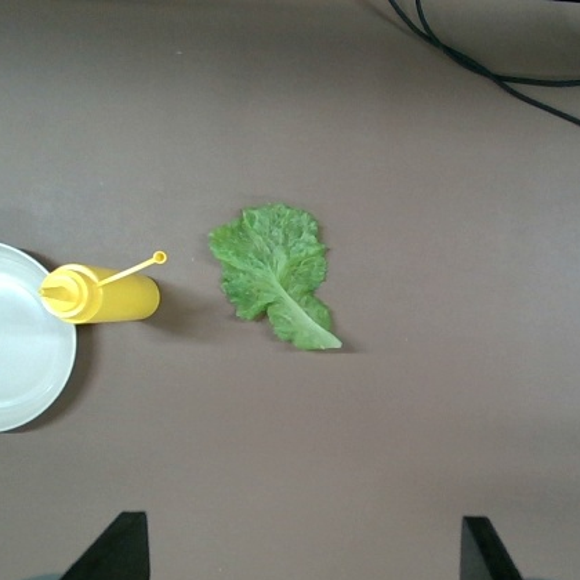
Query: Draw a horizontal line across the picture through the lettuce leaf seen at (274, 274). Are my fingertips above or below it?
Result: Below.
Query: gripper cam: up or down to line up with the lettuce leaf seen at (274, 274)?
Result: Up.
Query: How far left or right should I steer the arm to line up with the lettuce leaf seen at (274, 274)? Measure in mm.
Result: Left: 57 mm.
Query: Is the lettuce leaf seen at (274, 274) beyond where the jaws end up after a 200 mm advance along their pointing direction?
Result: Yes.
